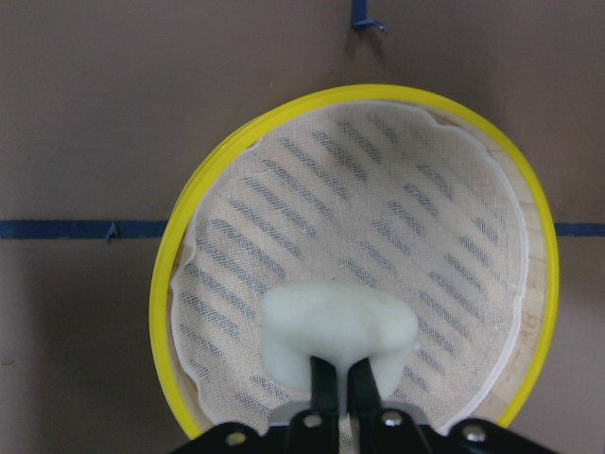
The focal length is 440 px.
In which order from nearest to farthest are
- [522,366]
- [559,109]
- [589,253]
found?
[522,366] → [559,109] → [589,253]

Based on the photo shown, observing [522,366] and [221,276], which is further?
[522,366]

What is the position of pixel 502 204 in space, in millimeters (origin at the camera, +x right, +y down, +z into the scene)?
(117, -14, 260)

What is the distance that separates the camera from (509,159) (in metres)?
0.241

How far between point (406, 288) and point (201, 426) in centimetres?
13.7

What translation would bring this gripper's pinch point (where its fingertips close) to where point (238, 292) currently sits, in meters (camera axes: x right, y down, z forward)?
(-0.048, -0.023, 0.076)

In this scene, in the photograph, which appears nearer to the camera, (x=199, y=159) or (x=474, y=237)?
(x=199, y=159)

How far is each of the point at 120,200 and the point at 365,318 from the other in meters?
0.155

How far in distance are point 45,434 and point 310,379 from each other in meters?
0.194

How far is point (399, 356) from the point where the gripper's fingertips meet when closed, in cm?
2.5

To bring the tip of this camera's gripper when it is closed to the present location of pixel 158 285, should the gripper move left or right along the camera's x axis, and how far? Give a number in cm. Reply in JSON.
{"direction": "left", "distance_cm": 7.7}

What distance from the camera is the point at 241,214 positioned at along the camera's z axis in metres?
0.230

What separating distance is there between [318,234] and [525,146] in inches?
6.52

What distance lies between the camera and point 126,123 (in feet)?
0.775

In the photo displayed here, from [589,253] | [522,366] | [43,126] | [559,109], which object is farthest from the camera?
[589,253]

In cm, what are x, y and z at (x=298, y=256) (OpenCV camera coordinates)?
(-0.4, 1.6, 24.4)

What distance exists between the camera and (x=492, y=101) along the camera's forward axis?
29.0 cm

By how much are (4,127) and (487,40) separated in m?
0.287

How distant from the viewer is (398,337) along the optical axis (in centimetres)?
15.9

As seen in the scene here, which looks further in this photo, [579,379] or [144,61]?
[579,379]

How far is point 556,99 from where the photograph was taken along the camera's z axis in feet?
0.992

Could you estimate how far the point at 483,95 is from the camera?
0.288 meters

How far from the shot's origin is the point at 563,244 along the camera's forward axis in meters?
0.321

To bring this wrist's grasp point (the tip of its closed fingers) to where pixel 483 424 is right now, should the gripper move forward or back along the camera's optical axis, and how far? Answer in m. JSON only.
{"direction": "back", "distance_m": 0.053}

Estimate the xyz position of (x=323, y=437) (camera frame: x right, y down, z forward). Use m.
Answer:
(0.005, 0.051, 0.107)

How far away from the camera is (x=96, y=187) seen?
237 millimetres
